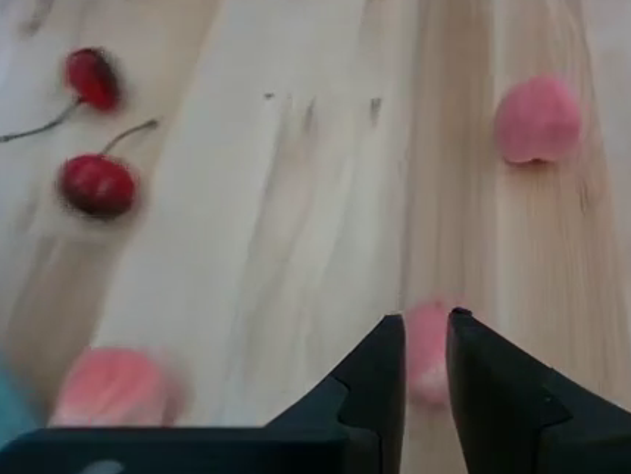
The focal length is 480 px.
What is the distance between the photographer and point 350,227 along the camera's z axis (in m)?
0.173

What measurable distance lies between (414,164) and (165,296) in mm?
102

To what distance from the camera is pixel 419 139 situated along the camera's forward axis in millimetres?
190

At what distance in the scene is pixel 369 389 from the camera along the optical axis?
68 mm

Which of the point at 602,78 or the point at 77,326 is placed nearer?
the point at 77,326

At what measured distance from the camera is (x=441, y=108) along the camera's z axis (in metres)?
0.197

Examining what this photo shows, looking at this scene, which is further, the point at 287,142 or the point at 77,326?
the point at 287,142

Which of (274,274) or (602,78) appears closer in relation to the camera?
(274,274)

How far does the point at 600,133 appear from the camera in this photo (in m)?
0.183

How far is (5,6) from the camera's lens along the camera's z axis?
24.9cm

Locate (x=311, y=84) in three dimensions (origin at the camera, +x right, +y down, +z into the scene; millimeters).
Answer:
(-1, -65, 209)

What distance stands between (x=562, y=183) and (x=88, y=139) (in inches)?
7.42

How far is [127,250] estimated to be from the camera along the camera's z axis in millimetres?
177

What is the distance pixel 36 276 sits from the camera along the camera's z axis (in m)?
0.176

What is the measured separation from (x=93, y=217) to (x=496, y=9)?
0.199m

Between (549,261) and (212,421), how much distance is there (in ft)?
0.404

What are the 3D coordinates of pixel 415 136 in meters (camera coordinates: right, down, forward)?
(0.041, -0.041, 0.191)

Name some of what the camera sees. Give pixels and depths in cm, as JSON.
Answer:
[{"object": "pink berry", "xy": [424, 354], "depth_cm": 13.3}]
